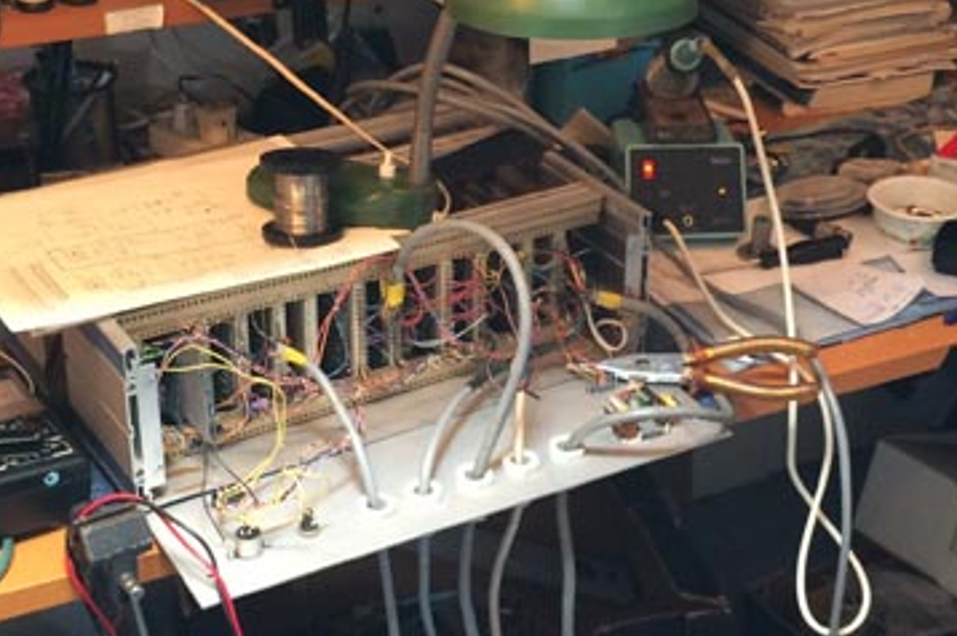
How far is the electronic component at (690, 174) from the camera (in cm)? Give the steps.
Endpoints: (621, 181), (748, 181)
Real span ≈ 12.1 cm
Apparent span = 748 − 621 = 127 px
Focal length ≈ 1790 px
Distance from the camera = focal length × real span ÷ apparent span = 1790 × 12.1 ÷ 127 = 170.5 cm
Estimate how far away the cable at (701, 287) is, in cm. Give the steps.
Endpoints: (661, 222), (744, 339)
Real span ≈ 13.6 cm
Apparent span = √((744 − 661)² + (339 − 222)²) = 143 px
Distance from the camera = focal length × real span ÷ apparent span = 1790 × 13.6 ÷ 143 = 170.2 cm
